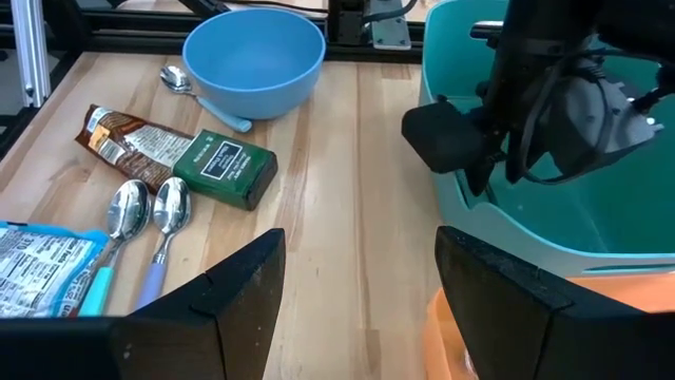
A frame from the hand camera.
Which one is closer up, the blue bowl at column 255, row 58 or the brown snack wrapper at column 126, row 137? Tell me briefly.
The closer one is the brown snack wrapper.

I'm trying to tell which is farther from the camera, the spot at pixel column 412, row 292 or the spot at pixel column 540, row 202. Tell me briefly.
Looks like the spot at pixel column 540, row 202.

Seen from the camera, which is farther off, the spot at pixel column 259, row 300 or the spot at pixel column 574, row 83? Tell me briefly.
It's the spot at pixel column 574, row 83.

